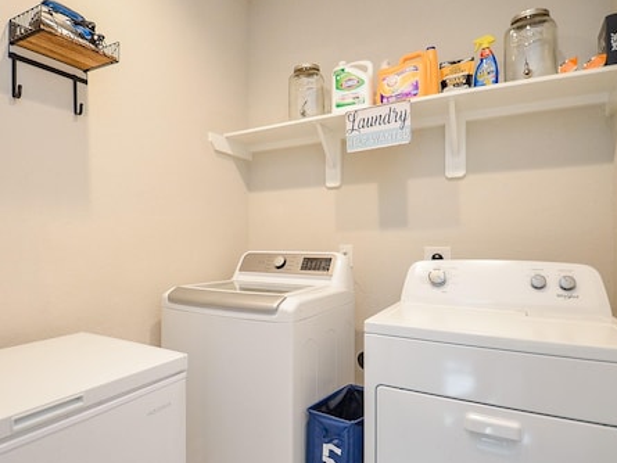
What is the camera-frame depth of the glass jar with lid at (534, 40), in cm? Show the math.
Edges: (531, 8), (531, 78)
Physical size across the line of sight ≈ 25.9 cm
Size in pixels = 78 - 8 = 70 px
Focal length ≈ 390 px
Distance = focal length · physical size / size in pixels = 390 · 25.9 / 70 = 144.3 cm
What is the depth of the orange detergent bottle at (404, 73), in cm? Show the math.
Edges: (375, 83), (439, 68)
Physical size across the line of sight ≈ 27.1 cm
Size in pixels = √((439 - 375)² + (83 - 68)²) = 66 px
Distance = focal length · physical size / size in pixels = 390 · 27.1 / 66 = 160.1 cm
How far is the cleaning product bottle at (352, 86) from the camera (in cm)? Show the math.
Edges: (343, 61), (343, 112)
Physical size across the line of sight ≈ 22.8 cm
Size in pixels = 112 - 61 = 51 px
Distance = focal length · physical size / size in pixels = 390 · 22.8 / 51 = 174.4 cm
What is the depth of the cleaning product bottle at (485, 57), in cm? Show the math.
Edges: (486, 34), (485, 86)
Physical size across the line of sight ≈ 20.0 cm
Size in pixels = √((486 - 485)² + (86 - 34)²) = 52 px
Distance = focal length · physical size / size in pixels = 390 · 20.0 / 52 = 150.0 cm
